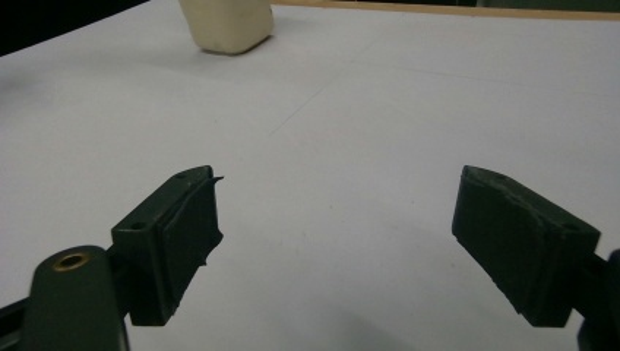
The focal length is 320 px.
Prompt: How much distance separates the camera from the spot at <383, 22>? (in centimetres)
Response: 38.1 centimetres or so.

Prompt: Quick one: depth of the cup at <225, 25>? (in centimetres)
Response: Maybe 33.3 centimetres.

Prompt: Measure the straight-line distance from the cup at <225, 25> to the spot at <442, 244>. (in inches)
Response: Around 11.9 inches, point to point.

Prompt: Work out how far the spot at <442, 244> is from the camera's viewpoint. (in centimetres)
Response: Roughly 15.4 centimetres.

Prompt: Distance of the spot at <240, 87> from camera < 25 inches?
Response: Yep

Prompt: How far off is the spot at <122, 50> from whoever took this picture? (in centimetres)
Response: It's roughly 42.2 centimetres from the lens.

